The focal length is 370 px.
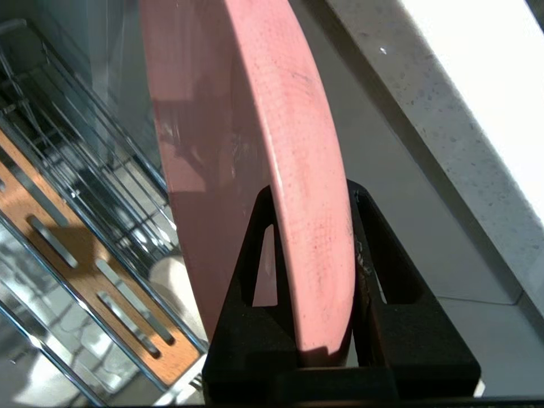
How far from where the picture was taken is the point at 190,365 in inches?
14.61

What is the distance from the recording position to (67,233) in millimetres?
343

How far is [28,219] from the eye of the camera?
32.8cm

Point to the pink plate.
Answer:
[264, 147]

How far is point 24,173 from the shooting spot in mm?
332

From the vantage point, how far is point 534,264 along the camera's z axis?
249 millimetres

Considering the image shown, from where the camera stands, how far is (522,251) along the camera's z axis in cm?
24.8

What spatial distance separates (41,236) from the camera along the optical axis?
0.33 meters

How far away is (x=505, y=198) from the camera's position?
235 mm
